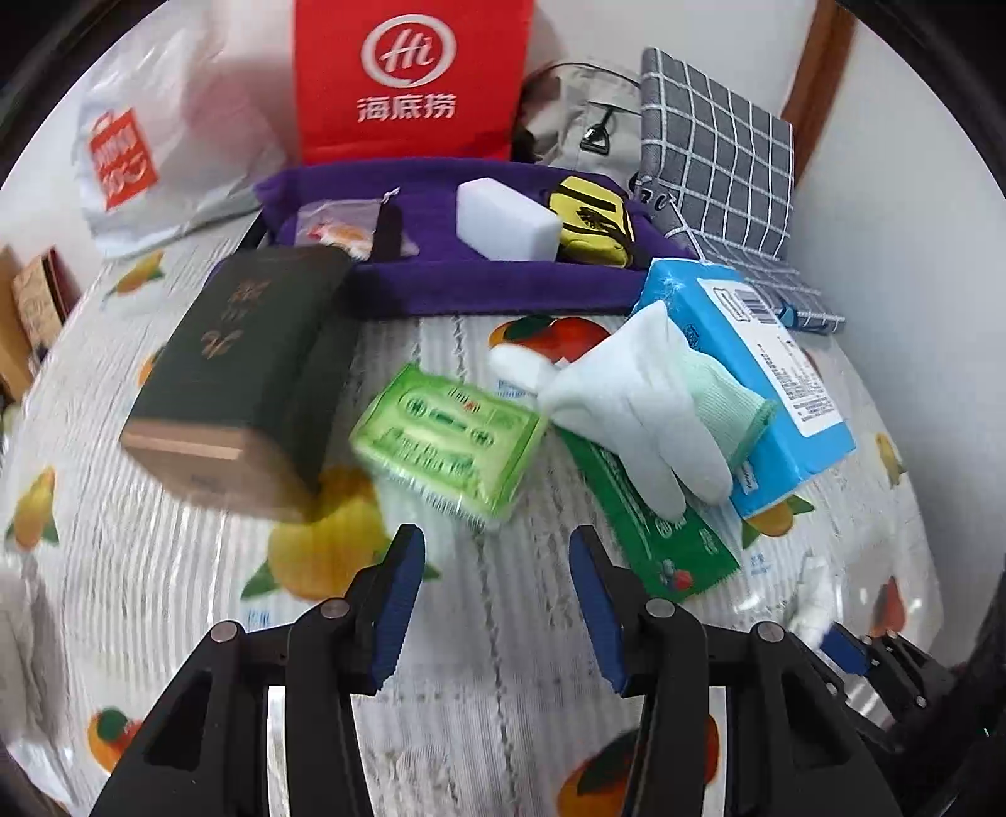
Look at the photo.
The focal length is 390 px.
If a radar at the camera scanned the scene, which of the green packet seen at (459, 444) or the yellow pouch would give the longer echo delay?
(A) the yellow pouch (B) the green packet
A
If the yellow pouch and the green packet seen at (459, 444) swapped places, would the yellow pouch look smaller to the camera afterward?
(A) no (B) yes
A
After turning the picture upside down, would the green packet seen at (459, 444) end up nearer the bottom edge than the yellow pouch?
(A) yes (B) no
B
